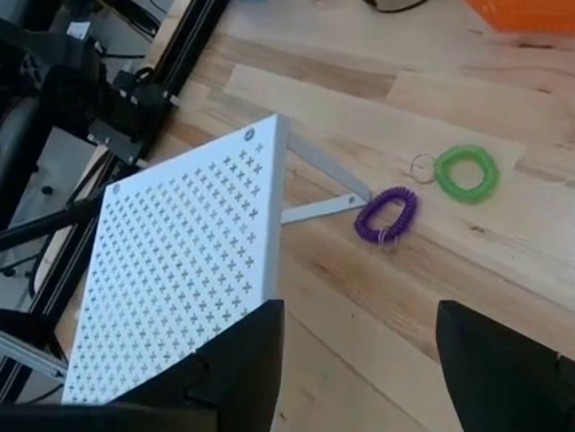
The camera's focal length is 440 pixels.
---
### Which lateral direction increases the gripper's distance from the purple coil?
Left.

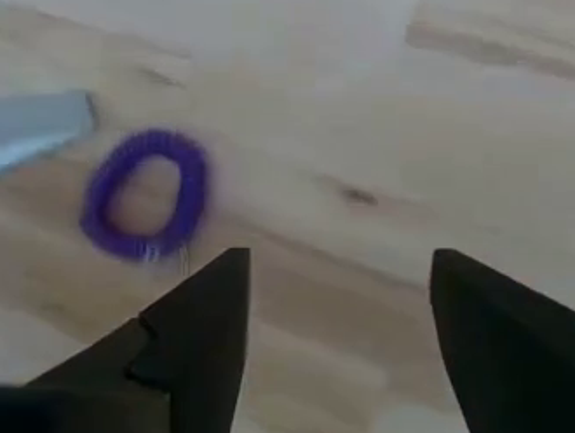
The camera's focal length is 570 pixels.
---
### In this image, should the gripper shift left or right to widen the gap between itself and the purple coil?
Right.

